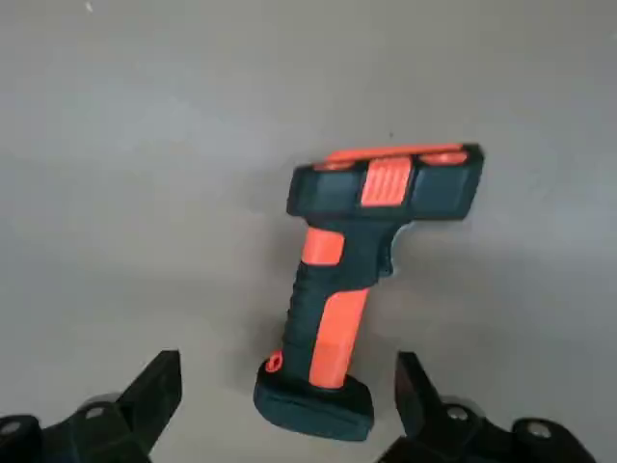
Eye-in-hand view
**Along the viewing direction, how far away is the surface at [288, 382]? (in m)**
Approximately 0.225 metres.

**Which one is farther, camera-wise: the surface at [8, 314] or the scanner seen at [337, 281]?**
The farther one is the surface at [8, 314].

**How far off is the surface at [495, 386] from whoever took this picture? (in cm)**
Maybe 26.4 centimetres.

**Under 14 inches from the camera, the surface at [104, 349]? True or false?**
true

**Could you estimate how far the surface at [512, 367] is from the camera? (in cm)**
About 26.2 centimetres from the camera.

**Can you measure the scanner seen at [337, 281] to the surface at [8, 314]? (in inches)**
The distance is about 9.5 inches.

